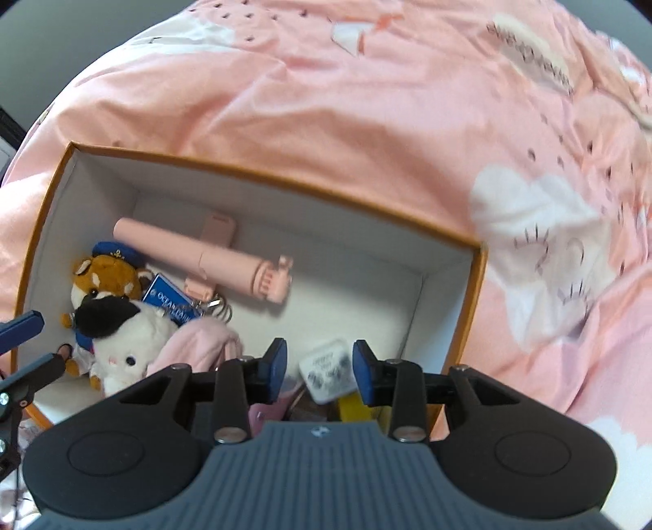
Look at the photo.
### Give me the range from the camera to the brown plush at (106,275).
21 centimeters

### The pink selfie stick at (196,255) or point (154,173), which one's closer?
point (154,173)

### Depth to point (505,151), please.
22 centimeters

